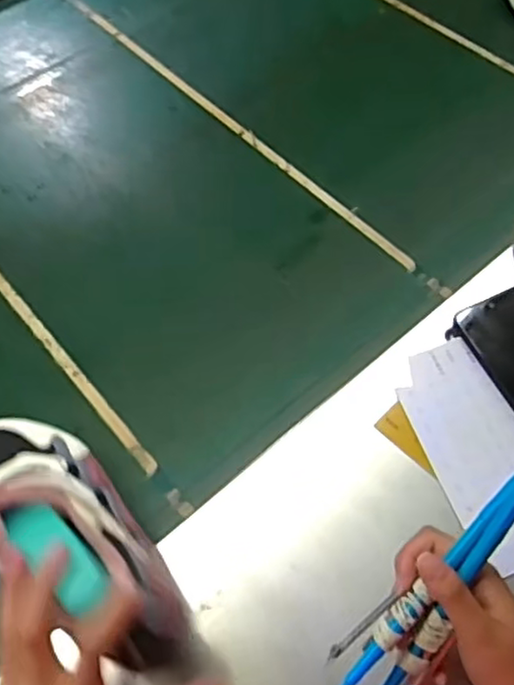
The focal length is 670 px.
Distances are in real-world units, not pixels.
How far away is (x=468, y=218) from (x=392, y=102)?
0.197 m

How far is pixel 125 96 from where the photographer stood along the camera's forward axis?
829 mm

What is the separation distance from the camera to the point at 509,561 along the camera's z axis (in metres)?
0.473

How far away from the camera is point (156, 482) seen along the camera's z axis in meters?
0.583

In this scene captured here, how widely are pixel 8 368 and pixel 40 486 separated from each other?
0.787 feet

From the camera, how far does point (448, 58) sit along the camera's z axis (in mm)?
798

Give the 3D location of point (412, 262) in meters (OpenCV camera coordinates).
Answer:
(0.157, -0.081, 0.653)

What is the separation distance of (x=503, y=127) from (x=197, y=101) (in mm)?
364

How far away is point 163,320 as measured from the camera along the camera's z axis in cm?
68.1

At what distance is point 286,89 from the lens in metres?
0.807

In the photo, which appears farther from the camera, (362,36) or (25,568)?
(362,36)

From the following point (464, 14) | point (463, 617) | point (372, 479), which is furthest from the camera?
point (464, 14)

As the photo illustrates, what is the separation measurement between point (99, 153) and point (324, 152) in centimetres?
25.5

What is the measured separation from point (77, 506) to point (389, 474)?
0.758ft

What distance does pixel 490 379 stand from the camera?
546 mm

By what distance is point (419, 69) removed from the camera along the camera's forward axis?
803mm

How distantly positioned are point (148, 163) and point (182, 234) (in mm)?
108

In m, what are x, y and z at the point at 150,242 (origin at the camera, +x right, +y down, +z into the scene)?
(-0.106, -0.106, 0.717)

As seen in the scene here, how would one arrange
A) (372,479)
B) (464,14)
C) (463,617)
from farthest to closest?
(464,14) > (372,479) > (463,617)

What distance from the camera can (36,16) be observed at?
36.82 inches

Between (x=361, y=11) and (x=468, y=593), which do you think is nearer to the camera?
(x=468, y=593)

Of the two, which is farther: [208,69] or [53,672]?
[208,69]

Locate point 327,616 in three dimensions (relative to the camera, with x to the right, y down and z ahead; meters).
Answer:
(0.053, 0.195, 0.486)
